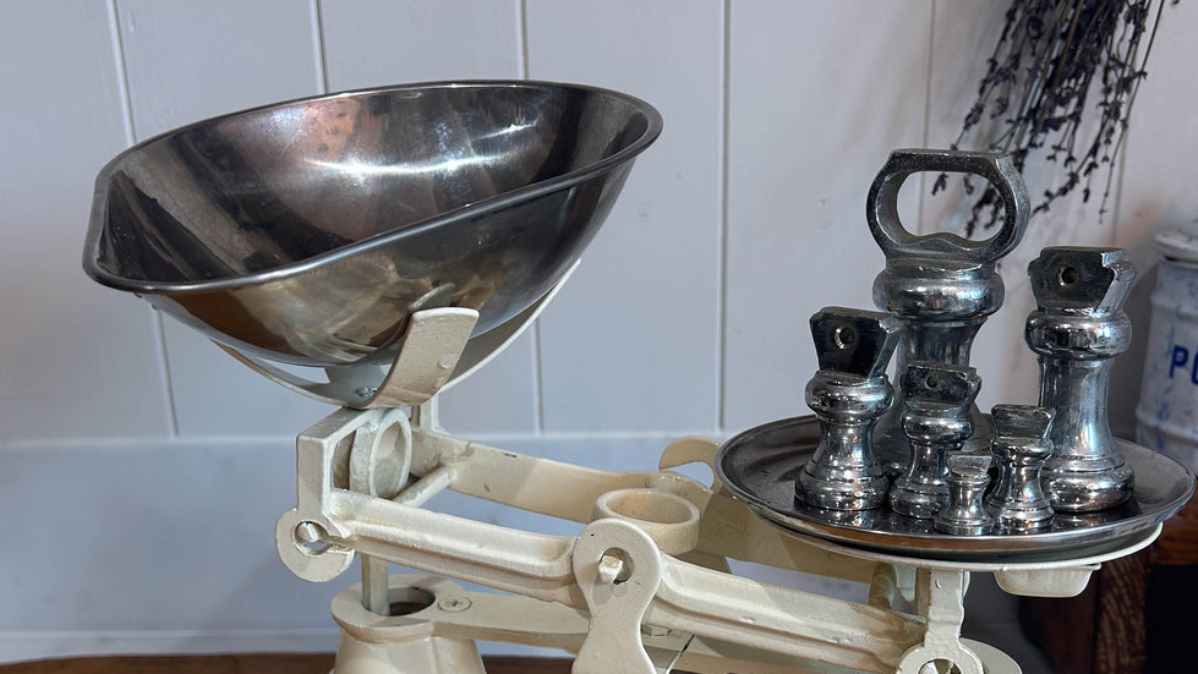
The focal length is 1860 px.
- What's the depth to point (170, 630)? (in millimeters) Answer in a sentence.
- Measured from the camera, point (170, 630) is 951 mm away.
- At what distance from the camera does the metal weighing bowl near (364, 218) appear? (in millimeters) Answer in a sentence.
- Seen from the camera, the metal weighing bowl near (364, 218) lies at a depth of 695 mm.
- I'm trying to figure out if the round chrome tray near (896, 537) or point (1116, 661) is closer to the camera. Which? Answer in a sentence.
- Between the round chrome tray near (896, 537) and point (1116, 661), the one closer to the camera is the round chrome tray near (896, 537).
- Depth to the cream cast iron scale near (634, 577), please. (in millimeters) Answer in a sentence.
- The cream cast iron scale near (634, 577) is at a depth of 606 mm.
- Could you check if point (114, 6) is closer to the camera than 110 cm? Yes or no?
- Yes.
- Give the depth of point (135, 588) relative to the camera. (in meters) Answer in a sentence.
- Looking through the camera, point (135, 588) is about 0.940 m away.
